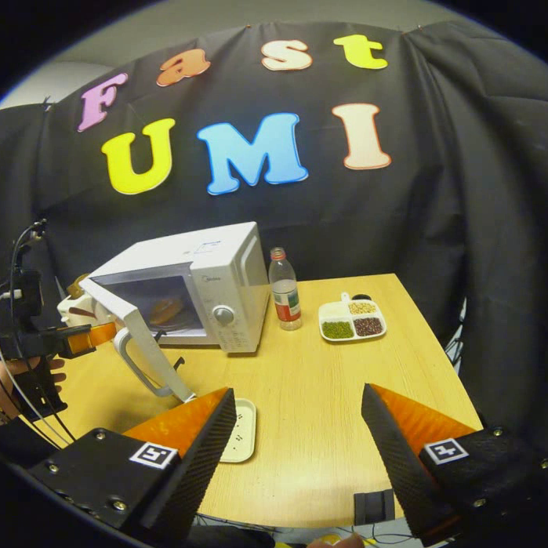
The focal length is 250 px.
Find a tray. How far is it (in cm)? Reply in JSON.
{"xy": [334, 312], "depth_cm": 62.1}
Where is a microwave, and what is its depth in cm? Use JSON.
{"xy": [187, 277], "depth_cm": 47.0}
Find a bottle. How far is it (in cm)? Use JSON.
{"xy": [281, 271], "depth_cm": 53.7}
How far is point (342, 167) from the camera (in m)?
0.73
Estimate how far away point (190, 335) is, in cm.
56.3
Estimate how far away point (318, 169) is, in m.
0.73
